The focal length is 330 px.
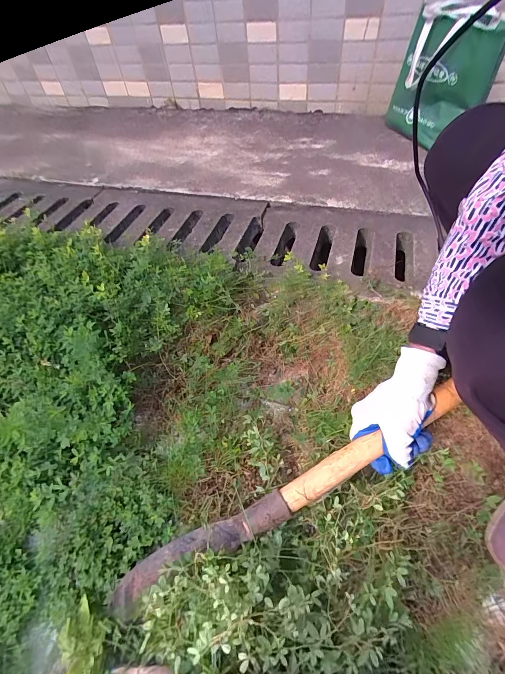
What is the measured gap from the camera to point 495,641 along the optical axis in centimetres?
32.0

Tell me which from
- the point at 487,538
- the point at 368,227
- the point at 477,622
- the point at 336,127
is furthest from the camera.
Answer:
the point at 336,127

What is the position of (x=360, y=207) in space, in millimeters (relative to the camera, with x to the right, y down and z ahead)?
(264, -313, 793)

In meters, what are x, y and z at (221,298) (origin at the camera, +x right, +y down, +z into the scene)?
(-0.054, -0.066, 0.563)

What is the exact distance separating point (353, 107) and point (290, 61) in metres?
0.246

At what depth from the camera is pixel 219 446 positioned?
1.438 ft

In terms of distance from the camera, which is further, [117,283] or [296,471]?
[117,283]

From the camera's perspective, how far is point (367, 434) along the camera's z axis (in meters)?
0.372

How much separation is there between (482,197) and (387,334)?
267 millimetres

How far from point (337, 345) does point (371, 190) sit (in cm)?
50.5

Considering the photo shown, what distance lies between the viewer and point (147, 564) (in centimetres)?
35.3

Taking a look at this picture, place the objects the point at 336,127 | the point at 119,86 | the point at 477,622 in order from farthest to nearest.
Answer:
the point at 119,86
the point at 336,127
the point at 477,622

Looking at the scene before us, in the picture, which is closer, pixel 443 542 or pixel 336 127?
pixel 443 542

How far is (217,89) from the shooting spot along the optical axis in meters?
1.219

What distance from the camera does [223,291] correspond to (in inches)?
21.99

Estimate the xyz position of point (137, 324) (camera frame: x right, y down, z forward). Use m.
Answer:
(-0.194, -0.021, 0.554)

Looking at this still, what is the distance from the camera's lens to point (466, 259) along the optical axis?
1.037 ft

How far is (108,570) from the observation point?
36.3 cm

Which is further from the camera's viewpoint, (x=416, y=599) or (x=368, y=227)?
(x=368, y=227)

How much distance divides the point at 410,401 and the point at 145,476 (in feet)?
1.102

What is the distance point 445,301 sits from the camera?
0.333m

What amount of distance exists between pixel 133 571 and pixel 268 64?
1333 millimetres

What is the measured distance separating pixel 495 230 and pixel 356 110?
40.17 inches
